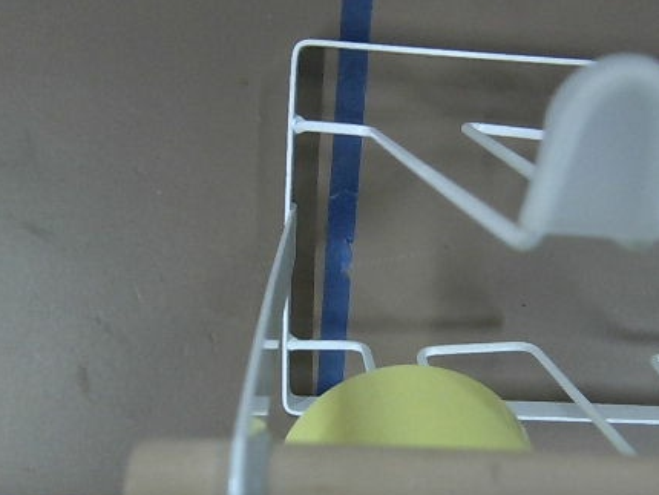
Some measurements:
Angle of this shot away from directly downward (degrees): 12
